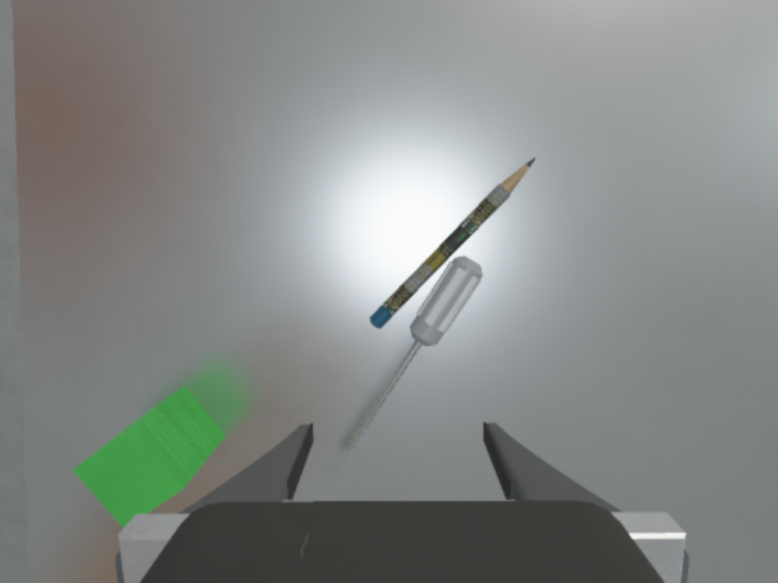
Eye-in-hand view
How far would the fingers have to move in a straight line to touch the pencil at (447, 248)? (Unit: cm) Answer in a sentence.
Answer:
The straight-line distance between the gripper tips and the pencil at (447, 248) is 9.1 cm.
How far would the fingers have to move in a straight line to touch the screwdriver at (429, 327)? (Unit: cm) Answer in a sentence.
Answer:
The straight-line distance between the gripper tips and the screwdriver at (429, 327) is 7.2 cm.
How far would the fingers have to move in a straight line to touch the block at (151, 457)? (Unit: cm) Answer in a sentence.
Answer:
The straight-line distance between the gripper tips and the block at (151, 457) is 11.3 cm.
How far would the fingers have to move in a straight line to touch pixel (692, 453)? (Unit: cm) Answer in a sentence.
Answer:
The straight-line distance between the gripper tips and pixel (692, 453) is 16.7 cm.
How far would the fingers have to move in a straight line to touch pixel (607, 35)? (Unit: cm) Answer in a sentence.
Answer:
The straight-line distance between the gripper tips and pixel (607, 35) is 17.3 cm.
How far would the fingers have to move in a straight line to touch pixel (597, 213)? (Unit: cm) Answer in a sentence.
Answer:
The straight-line distance between the gripper tips and pixel (597, 213) is 13.2 cm.
